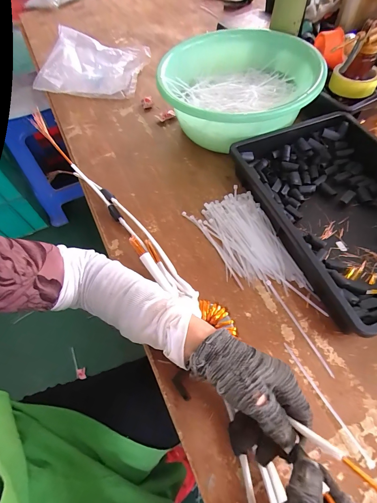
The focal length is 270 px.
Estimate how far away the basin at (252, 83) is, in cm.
56.9
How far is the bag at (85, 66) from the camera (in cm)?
70.1
